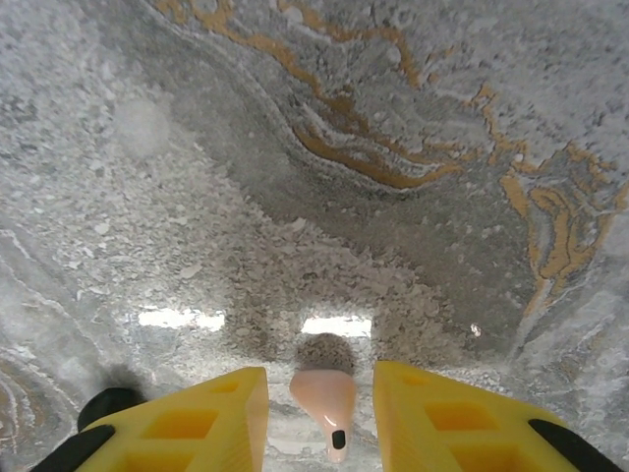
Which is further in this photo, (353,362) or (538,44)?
(353,362)

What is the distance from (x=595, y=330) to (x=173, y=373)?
0.11 m

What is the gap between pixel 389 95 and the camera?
76 millimetres

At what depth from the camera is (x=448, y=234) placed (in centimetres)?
8.5

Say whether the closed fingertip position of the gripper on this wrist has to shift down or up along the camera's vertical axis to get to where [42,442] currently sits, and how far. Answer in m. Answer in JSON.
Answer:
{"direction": "down", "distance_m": 0.028}

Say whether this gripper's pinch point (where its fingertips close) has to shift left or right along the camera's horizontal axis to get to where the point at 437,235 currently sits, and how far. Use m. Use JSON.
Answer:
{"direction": "right", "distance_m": 0.026}

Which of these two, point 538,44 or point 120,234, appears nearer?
point 538,44

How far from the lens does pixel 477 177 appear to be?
0.08 m

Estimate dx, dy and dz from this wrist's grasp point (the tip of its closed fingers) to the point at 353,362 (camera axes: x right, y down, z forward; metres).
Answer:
(0.009, -0.003, 0.006)

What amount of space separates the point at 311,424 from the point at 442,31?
0.10 meters

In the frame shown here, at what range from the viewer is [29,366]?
107mm

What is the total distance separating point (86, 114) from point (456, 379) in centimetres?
10.7

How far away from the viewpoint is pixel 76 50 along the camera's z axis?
0.08 meters

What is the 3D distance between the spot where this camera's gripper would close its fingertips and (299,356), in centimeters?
0.9

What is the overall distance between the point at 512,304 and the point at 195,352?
8.1 centimetres

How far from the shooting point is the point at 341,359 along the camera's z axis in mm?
99

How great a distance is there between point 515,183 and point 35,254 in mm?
113

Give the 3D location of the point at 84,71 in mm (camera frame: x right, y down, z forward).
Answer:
(-48, -34, 78)

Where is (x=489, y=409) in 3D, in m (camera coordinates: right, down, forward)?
(0.031, 0.031, 0.067)

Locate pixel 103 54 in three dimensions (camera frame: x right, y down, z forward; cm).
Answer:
(-4.3, -3.6, 7.6)

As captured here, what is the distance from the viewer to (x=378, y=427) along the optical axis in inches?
3.49

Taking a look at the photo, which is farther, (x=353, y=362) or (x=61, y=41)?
(x=353, y=362)

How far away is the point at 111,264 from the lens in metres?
0.09

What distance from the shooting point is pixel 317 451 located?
112mm

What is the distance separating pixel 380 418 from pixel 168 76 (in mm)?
87
